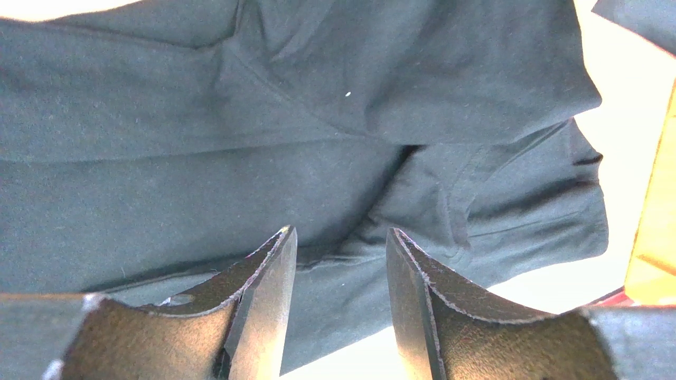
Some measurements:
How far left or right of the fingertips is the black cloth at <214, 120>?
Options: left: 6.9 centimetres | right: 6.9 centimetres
left: 6.9 centimetres
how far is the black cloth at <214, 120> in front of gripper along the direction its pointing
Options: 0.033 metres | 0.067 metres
0.067 metres
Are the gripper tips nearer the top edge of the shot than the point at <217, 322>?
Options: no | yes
yes
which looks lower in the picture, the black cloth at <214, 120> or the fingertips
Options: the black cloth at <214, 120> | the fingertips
the fingertips
